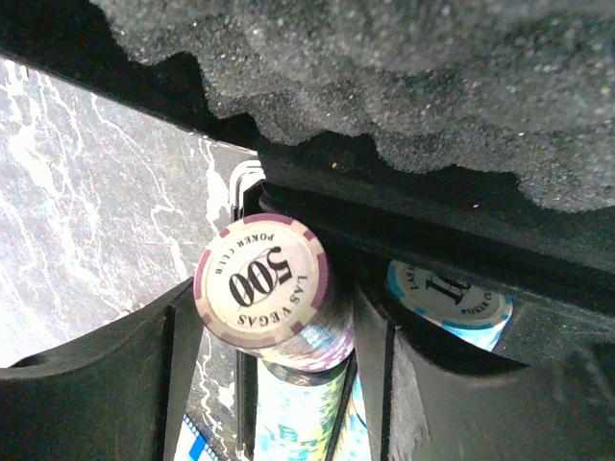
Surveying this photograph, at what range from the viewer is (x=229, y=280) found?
0.378 ft

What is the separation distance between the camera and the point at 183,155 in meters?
0.188

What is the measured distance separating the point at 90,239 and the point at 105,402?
0.208 m

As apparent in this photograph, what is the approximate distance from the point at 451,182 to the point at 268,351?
0.216 feet

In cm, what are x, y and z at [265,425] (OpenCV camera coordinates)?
(-2.0, 9.2, 19.5)

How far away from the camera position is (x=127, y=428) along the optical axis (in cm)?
7.9

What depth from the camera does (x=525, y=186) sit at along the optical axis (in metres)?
0.101

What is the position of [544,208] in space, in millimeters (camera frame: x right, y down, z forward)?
(58, -5, 103)

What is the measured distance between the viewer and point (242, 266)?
116 mm

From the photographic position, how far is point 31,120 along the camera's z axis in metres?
0.216

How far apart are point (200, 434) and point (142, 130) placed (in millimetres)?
256

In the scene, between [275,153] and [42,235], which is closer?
[275,153]

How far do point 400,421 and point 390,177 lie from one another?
61 mm

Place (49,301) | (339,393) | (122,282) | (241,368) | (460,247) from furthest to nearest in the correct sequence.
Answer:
(49,301), (122,282), (241,368), (339,393), (460,247)

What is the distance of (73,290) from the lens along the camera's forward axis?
29.4cm

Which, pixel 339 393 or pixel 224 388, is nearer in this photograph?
pixel 339 393

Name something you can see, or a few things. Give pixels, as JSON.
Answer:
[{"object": "briefcase", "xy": [466, 115]}]

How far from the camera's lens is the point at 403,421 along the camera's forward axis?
0.082m
